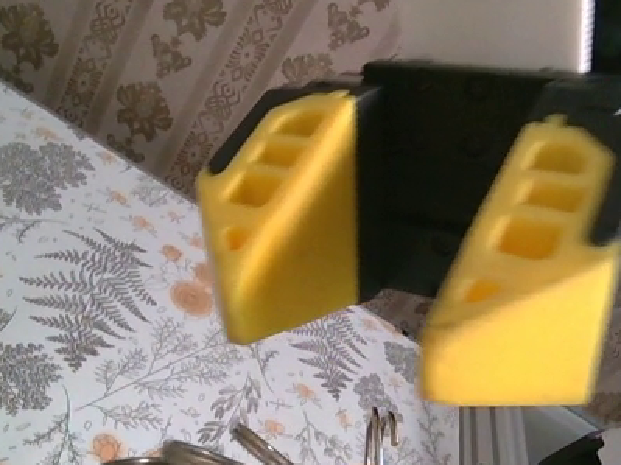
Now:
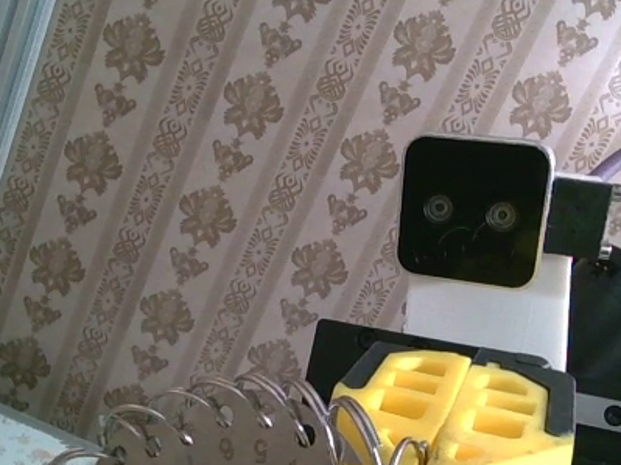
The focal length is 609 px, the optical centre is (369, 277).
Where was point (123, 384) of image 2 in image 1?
[139, 80]
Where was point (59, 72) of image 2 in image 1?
out of view
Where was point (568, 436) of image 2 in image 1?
moved
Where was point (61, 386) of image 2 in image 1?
[70, 71]
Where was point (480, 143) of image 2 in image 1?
moved
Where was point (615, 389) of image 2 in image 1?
moved
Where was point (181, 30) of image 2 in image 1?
out of view
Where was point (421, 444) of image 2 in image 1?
moved
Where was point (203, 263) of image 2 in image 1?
out of view
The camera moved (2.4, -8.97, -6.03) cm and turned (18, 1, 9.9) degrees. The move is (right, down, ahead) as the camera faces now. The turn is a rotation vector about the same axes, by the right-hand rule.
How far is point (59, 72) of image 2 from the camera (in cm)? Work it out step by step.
In image 1: out of view, so can't triangulate
Estimated depth ≈ 65.7 cm
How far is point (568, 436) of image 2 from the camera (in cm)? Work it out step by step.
In image 1: it moved, so can't triangulate
Estimated depth ≈ 11.8 cm
